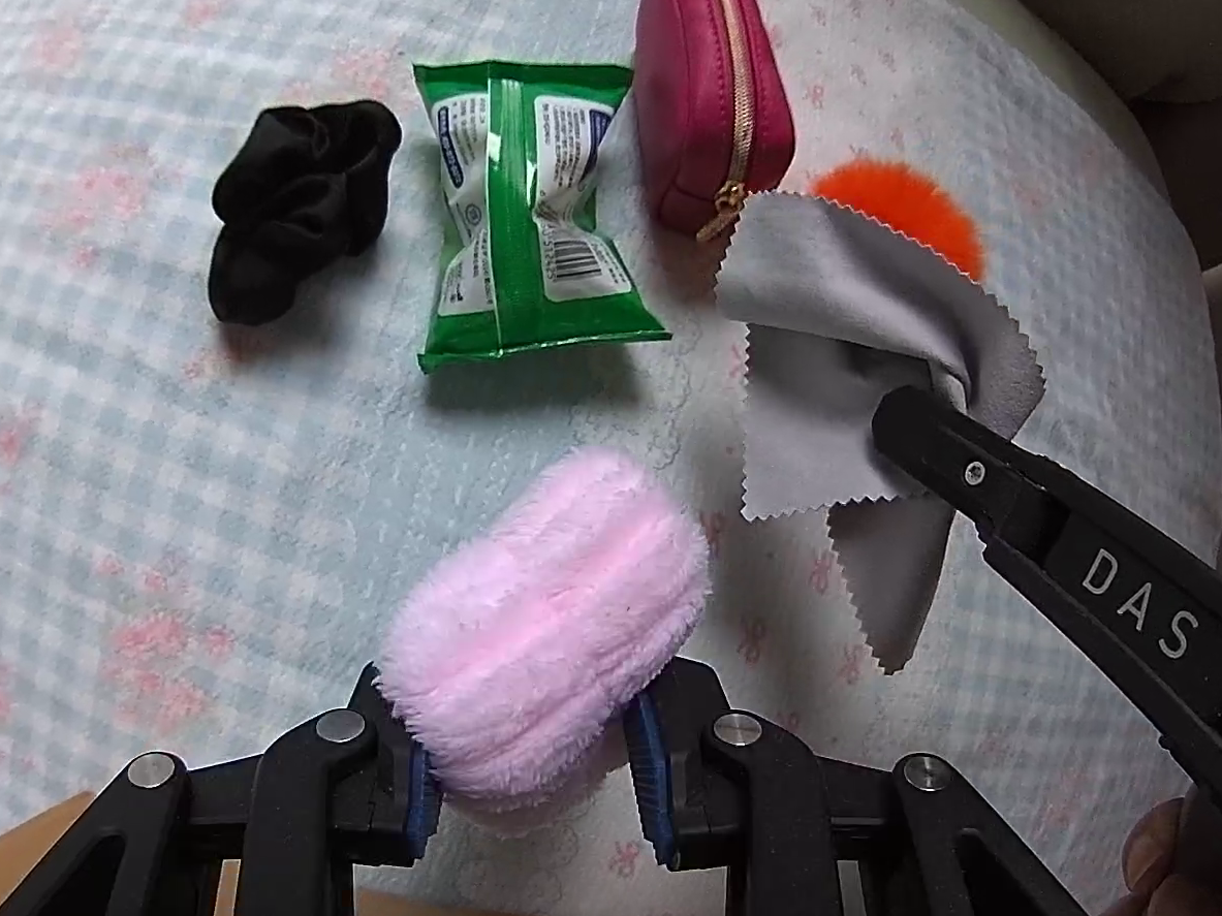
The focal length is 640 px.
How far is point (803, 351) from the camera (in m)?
0.16
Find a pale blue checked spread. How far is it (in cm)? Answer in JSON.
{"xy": [25, 436], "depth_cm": 17.4}
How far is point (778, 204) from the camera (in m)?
0.14
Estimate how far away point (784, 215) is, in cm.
14.4
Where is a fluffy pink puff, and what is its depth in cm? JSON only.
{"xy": [552, 611], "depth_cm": 8.4}
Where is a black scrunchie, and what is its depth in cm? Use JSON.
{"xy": [299, 209], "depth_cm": 16.3}
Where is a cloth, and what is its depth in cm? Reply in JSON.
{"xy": [851, 353], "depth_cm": 14.9}
